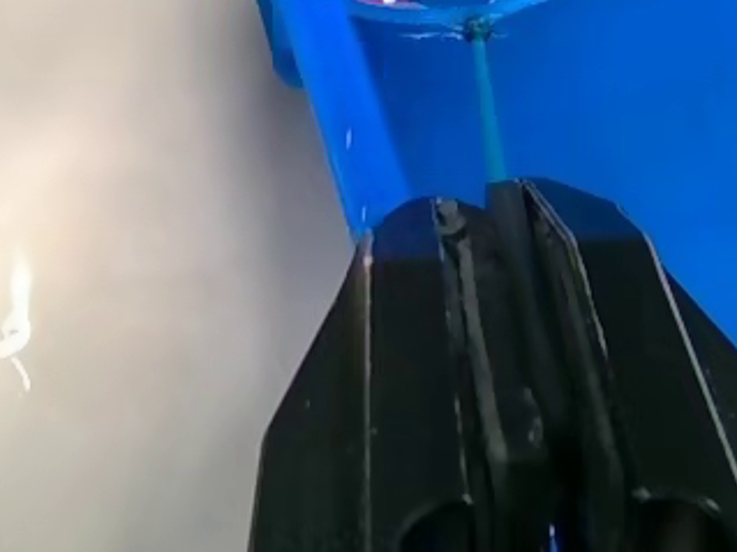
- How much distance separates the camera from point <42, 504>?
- 20.0 centimetres
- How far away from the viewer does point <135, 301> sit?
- 21.6 centimetres
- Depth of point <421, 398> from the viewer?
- 6.2 centimetres
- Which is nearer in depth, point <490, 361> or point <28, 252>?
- point <490, 361>
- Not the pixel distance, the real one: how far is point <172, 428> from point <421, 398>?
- 15.0 centimetres
